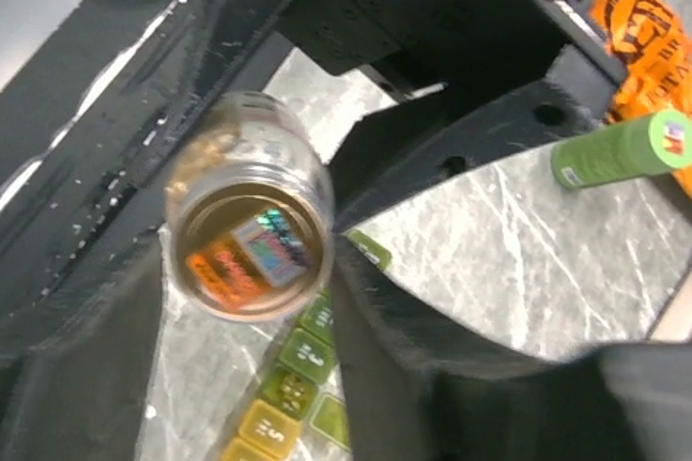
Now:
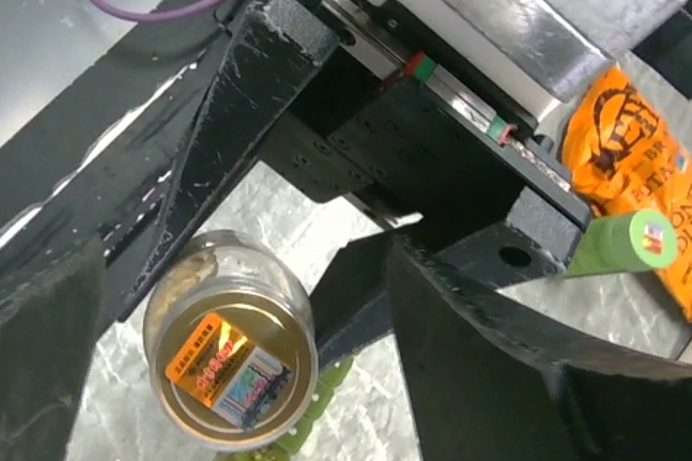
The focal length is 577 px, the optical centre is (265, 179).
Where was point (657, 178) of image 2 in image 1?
[673, 78]
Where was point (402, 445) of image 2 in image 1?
hidden
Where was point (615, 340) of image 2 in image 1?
[633, 246]
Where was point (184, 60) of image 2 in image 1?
out of view
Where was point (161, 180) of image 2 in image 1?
[161, 122]
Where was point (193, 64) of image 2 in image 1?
out of view
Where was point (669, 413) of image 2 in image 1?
on the gripper
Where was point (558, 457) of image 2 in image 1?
on the gripper
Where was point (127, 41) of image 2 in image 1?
out of view
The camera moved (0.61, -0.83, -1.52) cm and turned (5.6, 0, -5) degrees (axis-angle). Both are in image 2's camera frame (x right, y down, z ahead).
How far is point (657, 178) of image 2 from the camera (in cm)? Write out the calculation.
Same point in image 1: (673, 78)
Lens distortion: small
With the camera's turn undone = (673, 78) rotated by (-5.6, 0, 5) degrees = (674, 171)
Parallax in x = 674 - 657 = 17 px
Pixels from centre = 674 - 265 = 409 px
Depth = (focal length × move right - pixels from centre × move ahead) / parallax = (577 × 0.61 - 409 × (-1.52)) / 17 = (351.97 - (-621.68)) / 17 = 973.65 / 17 = 57.3 cm
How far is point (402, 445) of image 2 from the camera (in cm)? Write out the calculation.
Same point in image 1: hidden, so can't triangulate
Depth by eye ≈ 47.2 cm
